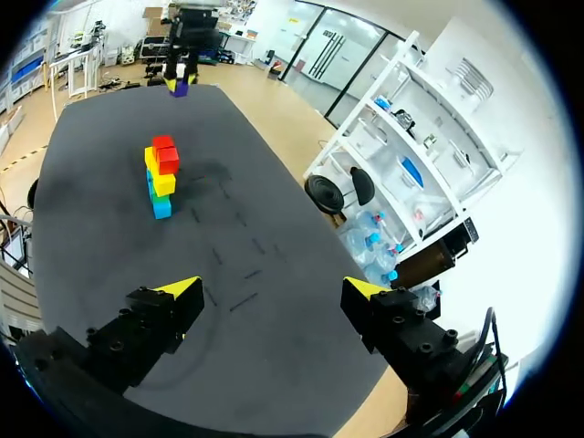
<question>Which has the larger distance to the camera, pixel column 136, row 88 or pixel column 360, row 220?</question>
<answer>pixel column 360, row 220</answer>
<question>Guess how far pixel column 326, row 78 is from the lens. (Unit: metres) Just the number.</question>
<answer>2.76</answer>
<question>Looking at this photo, what's the depth of pixel column 311, row 186? (Unit: metres) Just the number.</question>
<answer>1.22</answer>
<question>Which object, pixel column 328, row 70 or pixel column 422, row 301, has more distance to the camera?</question>
<answer>pixel column 328, row 70</answer>
<question>What's the range from the camera to pixel column 349, row 133? (Unit: metres) Just the number.</question>
<answer>1.43</answer>
<question>How far is pixel column 326, row 78 from pixel column 422, row 301? (Unit: metres) Just the number.</question>
<answer>3.56</answer>
